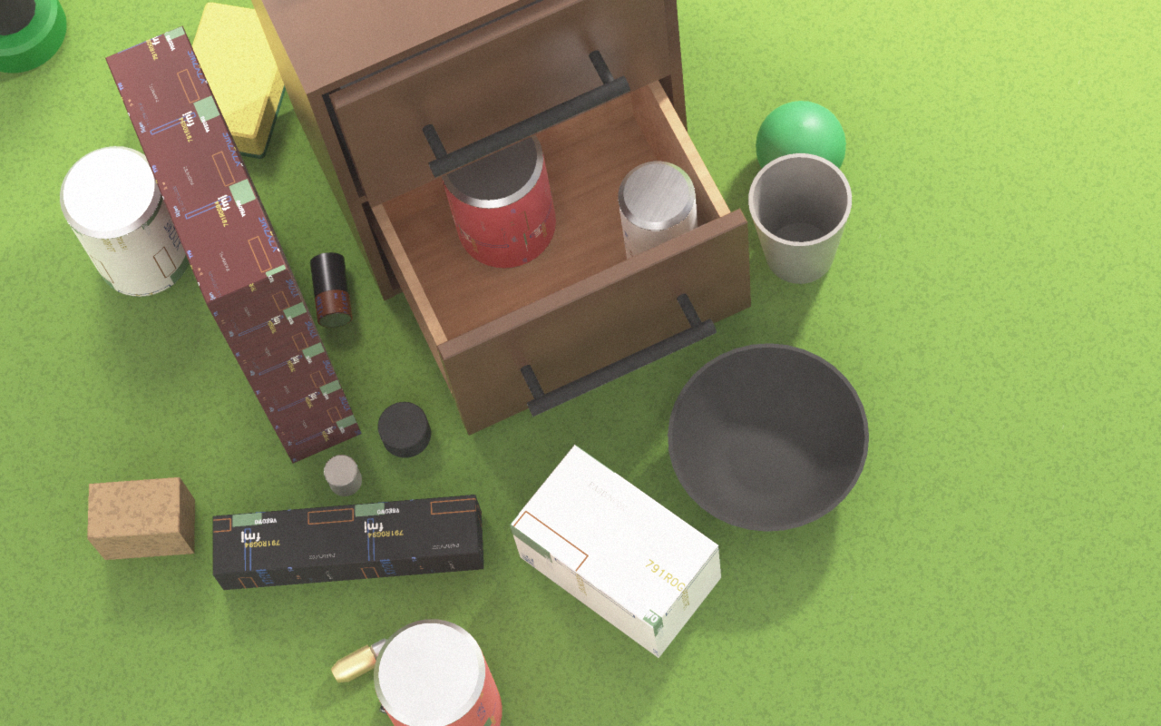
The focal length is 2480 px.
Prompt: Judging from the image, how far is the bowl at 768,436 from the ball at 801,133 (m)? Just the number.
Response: 0.2

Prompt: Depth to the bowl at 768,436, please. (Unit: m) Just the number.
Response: 1.8

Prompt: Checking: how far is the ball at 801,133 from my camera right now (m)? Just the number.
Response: 1.8

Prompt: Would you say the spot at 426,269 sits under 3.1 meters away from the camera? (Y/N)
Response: Y

